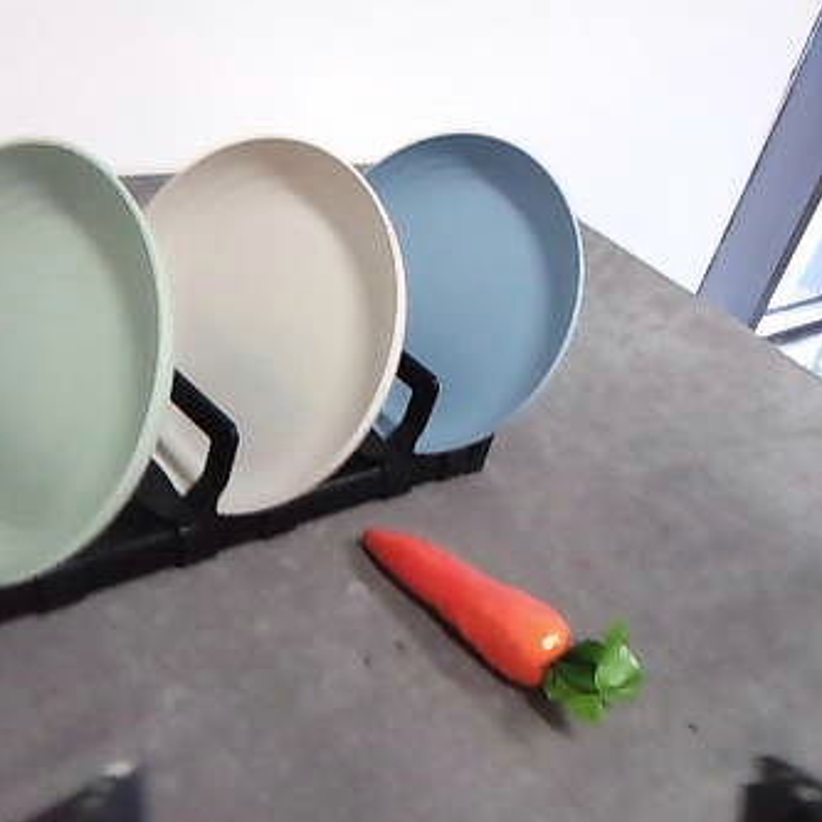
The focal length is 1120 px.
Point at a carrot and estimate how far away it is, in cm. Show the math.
Position in the image: (517, 633)
Edges: (370, 554), (637, 687)
Size in the image = √((637 - 370)² + (687 - 554)²) = 298 px
Physical size ≈ 16.5 cm
Distance = focal length · physical size / size in the image = 1120 · 16.5 / 298 = 62.0 cm
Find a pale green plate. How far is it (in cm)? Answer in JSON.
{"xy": [18, 312], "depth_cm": 53.3}
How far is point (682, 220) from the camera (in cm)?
163.8
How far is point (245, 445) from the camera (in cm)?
59.6
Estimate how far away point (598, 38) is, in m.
1.243
